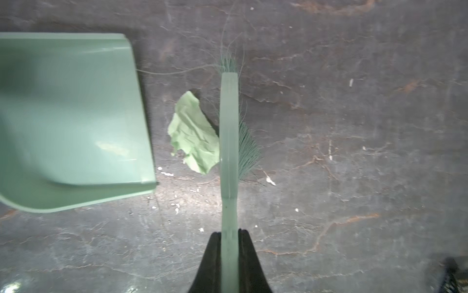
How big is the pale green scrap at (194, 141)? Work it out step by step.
Real size ≈ 7.7 cm
Edges: (175, 105), (209, 170)
Size in pixels = √((209 − 175)² + (170 − 105)²) = 73 px
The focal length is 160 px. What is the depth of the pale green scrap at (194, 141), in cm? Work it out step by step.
Depth = focal length × real size / size in pixels = 160 × 7.7 / 73 = 16.9 cm
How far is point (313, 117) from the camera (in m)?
0.201
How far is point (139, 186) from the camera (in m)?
0.187
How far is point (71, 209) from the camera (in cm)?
18.1
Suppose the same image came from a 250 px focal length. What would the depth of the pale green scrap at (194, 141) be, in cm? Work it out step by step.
Depth = focal length × real size / size in pixels = 250 × 7.7 / 73 = 26.4 cm
